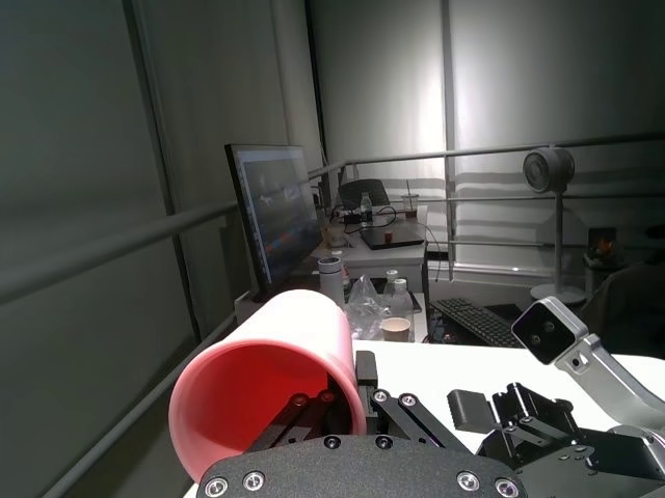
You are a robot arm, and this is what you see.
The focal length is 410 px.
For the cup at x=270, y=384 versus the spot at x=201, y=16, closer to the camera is the cup at x=270, y=384.
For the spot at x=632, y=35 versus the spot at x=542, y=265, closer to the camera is the spot at x=632, y=35.
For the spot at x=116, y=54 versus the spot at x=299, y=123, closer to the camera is the spot at x=116, y=54.
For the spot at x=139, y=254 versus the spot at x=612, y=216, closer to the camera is the spot at x=139, y=254.
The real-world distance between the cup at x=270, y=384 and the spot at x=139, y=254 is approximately 1.04 metres.
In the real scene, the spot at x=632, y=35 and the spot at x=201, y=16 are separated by 2.39 metres, point to point.
